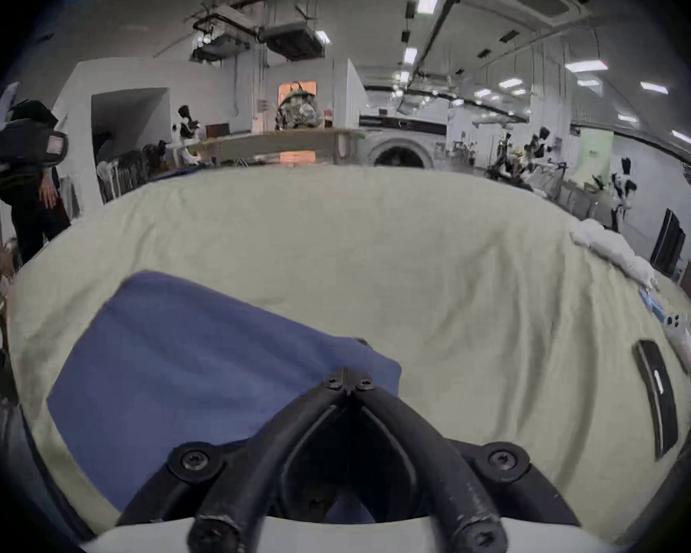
Which has the larger distance to the camera, the point at 380,140 or the point at 529,304? Answer in a sentence.

In terms of distance to the camera, between the point at 380,140 and the point at 529,304 the larger belongs to the point at 380,140.

Which is closest to the camera between the point at 305,110 and the point at 418,93? Answer in a sentence.

Looking at the point at 305,110 and the point at 418,93, what sits nearer the lens is the point at 305,110.

Find which of the point at 230,351 and the point at 375,95 lies farther from the camera. Answer in a sentence.

Between the point at 230,351 and the point at 375,95, the object deeper in the scene is the point at 375,95.

Is the point at 463,432 less than 77 mm away from where the picture was taken? Answer yes or no.

No

How far off is the point at 463,432 from the point at 230,351? Answer in a sentence.

Measured in 3D, the distance from the point at 230,351 to the point at 463,432 is 183 mm.

Estimate how far the point at 380,140 lies from the point at 529,304 in the physical scene. Answer in a sentence.

The estimated distance from the point at 380,140 to the point at 529,304 is 1393 mm.

